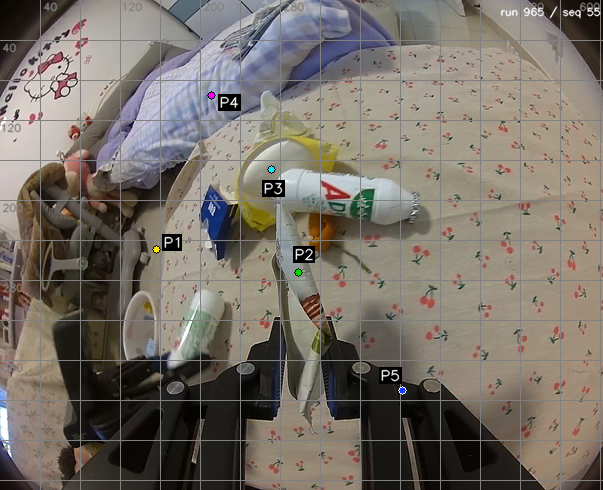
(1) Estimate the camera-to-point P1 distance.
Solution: 42.0 inches
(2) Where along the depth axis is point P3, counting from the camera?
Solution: 7.6 inches
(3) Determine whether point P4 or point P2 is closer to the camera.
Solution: Point P2
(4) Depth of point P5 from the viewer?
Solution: 2.6 inches
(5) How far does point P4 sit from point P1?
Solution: 37.6 inches
